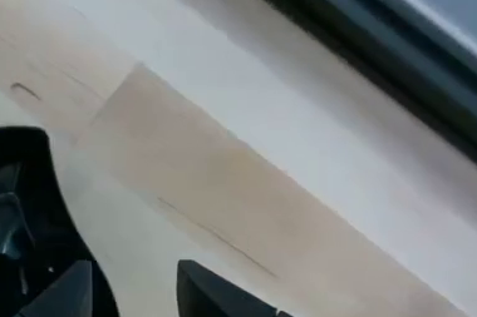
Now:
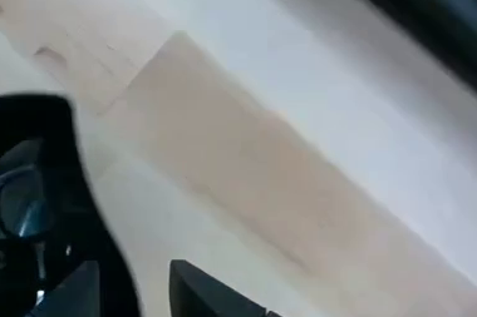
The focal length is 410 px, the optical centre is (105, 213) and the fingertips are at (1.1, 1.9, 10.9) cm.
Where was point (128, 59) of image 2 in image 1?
[95, 91]
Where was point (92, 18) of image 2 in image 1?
[60, 55]
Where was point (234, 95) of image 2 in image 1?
[194, 120]
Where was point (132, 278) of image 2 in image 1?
[111, 292]
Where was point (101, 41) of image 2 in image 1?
[69, 76]
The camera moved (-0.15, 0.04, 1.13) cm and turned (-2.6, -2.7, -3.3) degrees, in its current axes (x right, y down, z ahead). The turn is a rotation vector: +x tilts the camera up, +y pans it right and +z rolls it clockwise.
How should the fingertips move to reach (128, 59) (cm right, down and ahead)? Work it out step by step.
Match in image 1: (95, 91)
Lens distortion: small
Without the rotation = (95, 91) rotated by (2.6, 2.7, 3.3) degrees = (122, 71)
Disparity in y = 71 − 59 = 12 px
Pixels from centre = 71 − 213 = -142 px
Depth = (focal length × move down − pixels from centre × move ahead) ÷ disparity = (410 × 0.04 − (-142) × 1.13) ÷ 12 = (16.4 − (-160.46)) ÷ 12 = 176.86 ÷ 12 = 14.7 cm
Right of the camera = (x − centre x) × depth ÷ focal length = (128 − 105) × 14.7 ÷ 410 = 0.8 cm
Down from the camera = (y − centre y) × depth ÷ focal length = (59 − 213) × 14.7 ÷ 410 = -5.5 cm
From the fingertips = (right, down, depth) − fingertips = (0.8, -5.5, 14.7) − (1.1, 1.9, 10.9) = (-0.3, -7.4, 3.8) cm
If I closed now, would that point be between the fingertips? no
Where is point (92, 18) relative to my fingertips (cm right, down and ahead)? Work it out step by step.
Match in image 1: (60, 55)
Lens distortion: small
Without the rotation = (60, 55) rotated by (2.6, 2.7, 3.3) degrees = (89, 32)
Disparity in y = 32 − 18 = 14 px
Pixels from centre = 32 − 213 = -181 px
Depth = (focal length × move down − pixels from centre × move ahead) ÷ disparity = (410 × 0.04 − (-181) × 1.13) ÷ 14 = (16.4 − (-204.53)) ÷ 14 = 220.93 ÷ 14 = 15.8 cm
Right of the camera = (x − centre x) × depth ÷ focal length = (92 − 105) × 15.8 ÷ 410 = -0.5 cm
Down from the camera = (y − centre y) × depth ÷ focal length = (18 − 213) × 15.8 ÷ 410 = -7.5 cm
From the fingertips = (right, down, depth) − fingertips = (-0.5, -7.5, 15.8) − (1.1, 1.9, 10.9) = (-1.6, -9.4, 4.9) cm
If I closed now, would that point be between the fingertips? no
